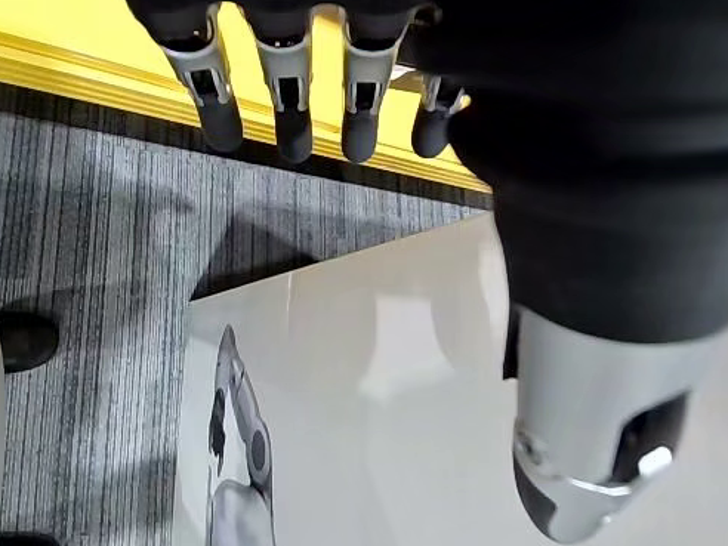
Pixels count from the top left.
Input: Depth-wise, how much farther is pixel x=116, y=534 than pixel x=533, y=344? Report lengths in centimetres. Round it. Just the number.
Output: 45
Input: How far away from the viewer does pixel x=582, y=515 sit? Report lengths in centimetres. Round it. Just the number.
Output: 9
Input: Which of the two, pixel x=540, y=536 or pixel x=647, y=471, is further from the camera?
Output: pixel x=540, y=536
